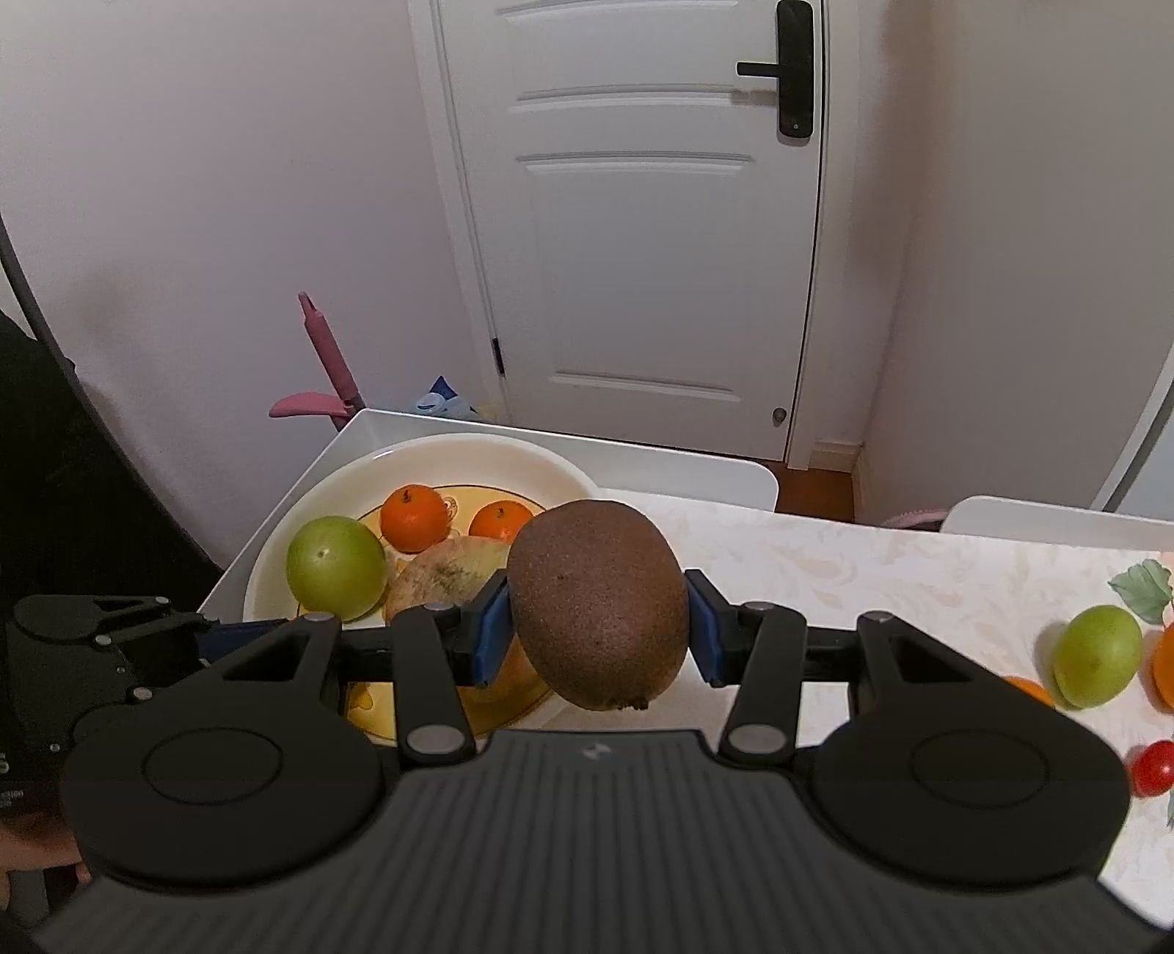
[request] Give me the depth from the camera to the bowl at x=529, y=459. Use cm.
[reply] Its depth is about 32 centimeters.
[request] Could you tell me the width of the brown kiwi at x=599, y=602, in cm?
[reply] 4 centimeters, roughly.
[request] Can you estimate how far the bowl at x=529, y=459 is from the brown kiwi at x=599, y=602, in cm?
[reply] Close to 21 centimeters.
